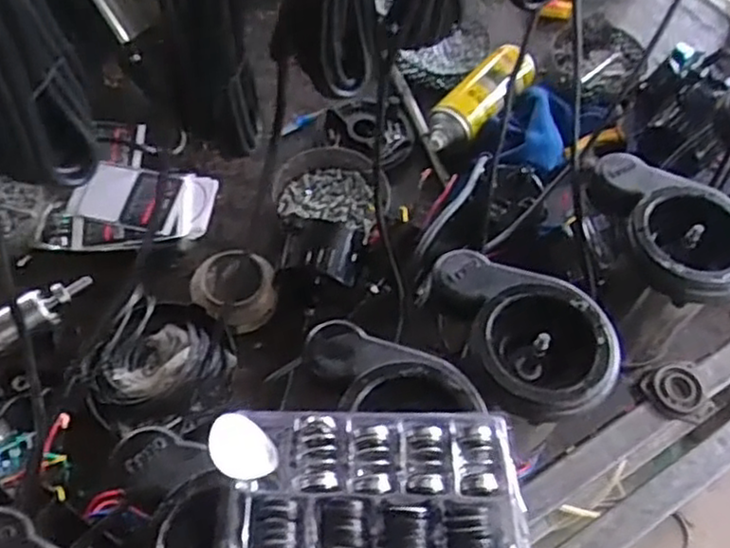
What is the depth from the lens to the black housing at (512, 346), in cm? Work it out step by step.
Edge pixels: (431, 304), (599, 305)
Physical span across the line of sight ≈ 14.4 cm
Span in pixels = √((599 - 431)² + (305 - 304)²) = 168 px
Focal length ≈ 700 px
Distance from the camera = focal length × physical span / span in pixels = 700 × 14.4 / 168 = 60.0 cm
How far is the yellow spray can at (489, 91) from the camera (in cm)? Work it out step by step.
Edge pixels: (431, 145), (528, 53)
Physical span across the line of sight ≈ 17.4 cm
Span in pixels = √((528 - 431)² + (145 - 53)²) = 134 px
Distance from the camera = focal length × physical span / span in pixels = 700 × 17.4 / 134 = 90.9 cm
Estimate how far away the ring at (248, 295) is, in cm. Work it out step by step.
Edge pixels: (189, 291), (277, 291)
Physical span across the line of sight ≈ 9.4 cm
Span in pixels = 277 - 189 = 88 px
Distance from the camera = focal length × physical span / span in pixels = 700 × 9.4 / 88 = 74.8 cm
